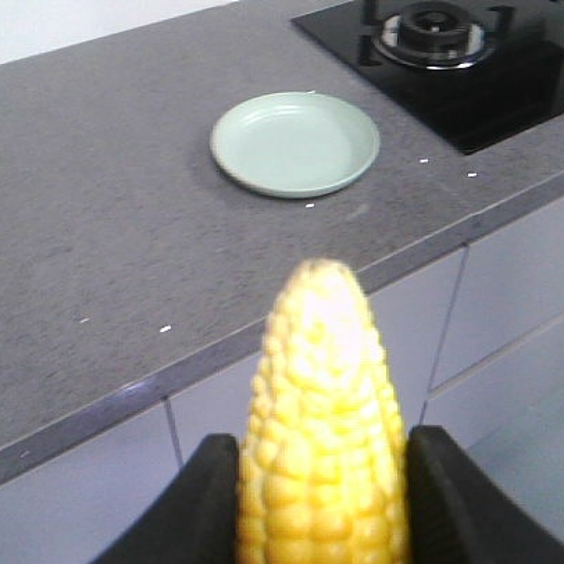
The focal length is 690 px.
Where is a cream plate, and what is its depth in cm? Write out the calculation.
Location: (289, 145)
Opposite edges: (211, 145), (378, 145)
Span in the image = 378 - 211 = 167 px
True span ≈ 19.7 cm
Depth = focal length × true span / span in the image = 690 × 19.7 / 167 = 81.4 cm
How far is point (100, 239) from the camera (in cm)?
72.4
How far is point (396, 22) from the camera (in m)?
1.022
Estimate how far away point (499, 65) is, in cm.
99.0
